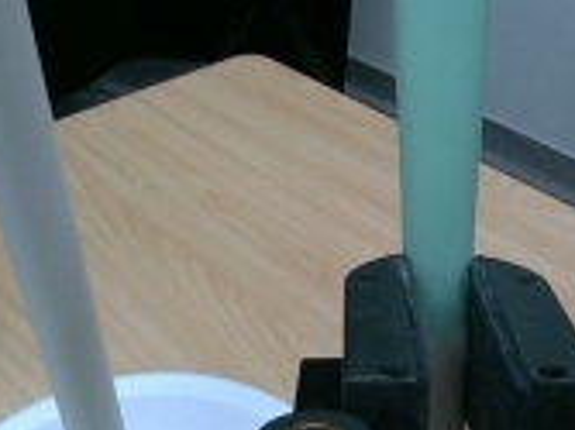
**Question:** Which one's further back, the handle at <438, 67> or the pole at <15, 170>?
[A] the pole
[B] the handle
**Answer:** A

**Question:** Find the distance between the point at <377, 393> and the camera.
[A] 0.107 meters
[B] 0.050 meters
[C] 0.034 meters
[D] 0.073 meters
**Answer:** D

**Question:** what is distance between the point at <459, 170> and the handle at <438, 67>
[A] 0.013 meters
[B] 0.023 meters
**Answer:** A

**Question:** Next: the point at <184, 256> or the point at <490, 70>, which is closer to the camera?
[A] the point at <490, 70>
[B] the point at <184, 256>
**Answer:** B

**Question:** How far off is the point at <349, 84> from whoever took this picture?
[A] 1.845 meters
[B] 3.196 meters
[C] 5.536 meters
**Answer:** A

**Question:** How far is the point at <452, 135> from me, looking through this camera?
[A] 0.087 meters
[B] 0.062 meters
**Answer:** A

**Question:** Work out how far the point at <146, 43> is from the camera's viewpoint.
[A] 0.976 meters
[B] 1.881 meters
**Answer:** B

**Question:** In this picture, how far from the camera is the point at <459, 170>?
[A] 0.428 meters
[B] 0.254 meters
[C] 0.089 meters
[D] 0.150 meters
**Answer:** C

